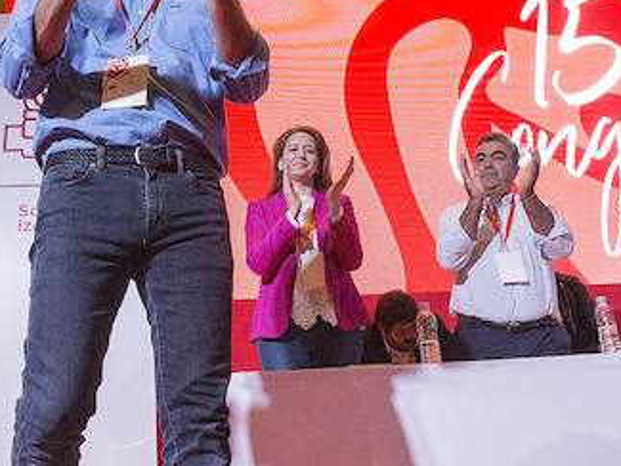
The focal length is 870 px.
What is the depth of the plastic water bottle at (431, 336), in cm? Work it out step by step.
Opposite edges: (424, 302), (431, 363)
Actual span ≈ 21.5 cm
Span in pixels = √((431 - 424)² + (363 - 302)²) = 61 px
Depth = focal length · actual span / span in pixels = 870 · 21.5 / 61 = 306.6 cm
